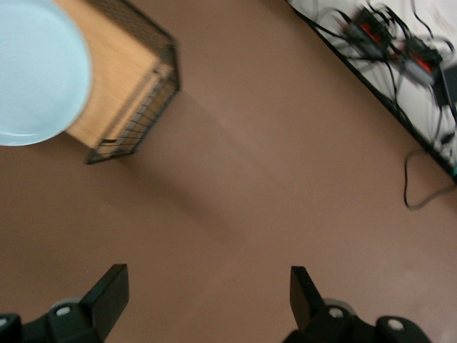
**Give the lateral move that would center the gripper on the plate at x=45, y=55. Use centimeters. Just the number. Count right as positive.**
-21.3

